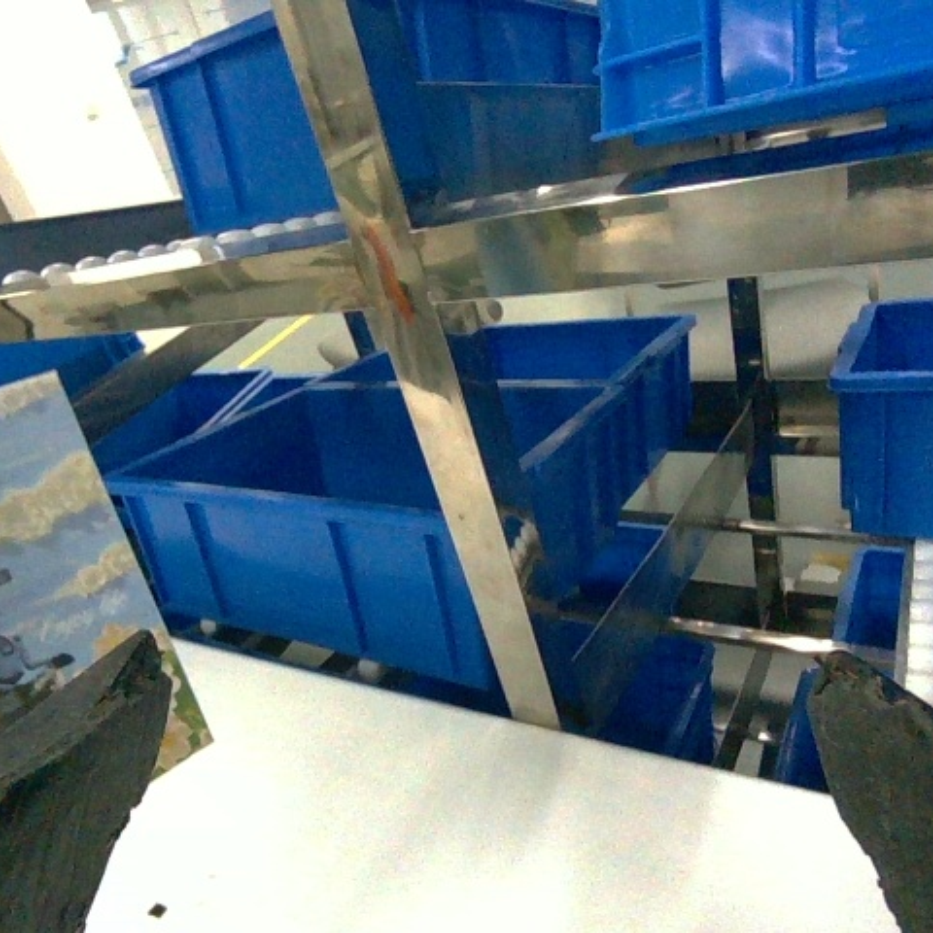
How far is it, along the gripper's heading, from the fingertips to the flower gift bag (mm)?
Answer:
167
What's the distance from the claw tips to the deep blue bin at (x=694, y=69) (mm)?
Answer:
246
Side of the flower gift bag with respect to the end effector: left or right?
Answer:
left
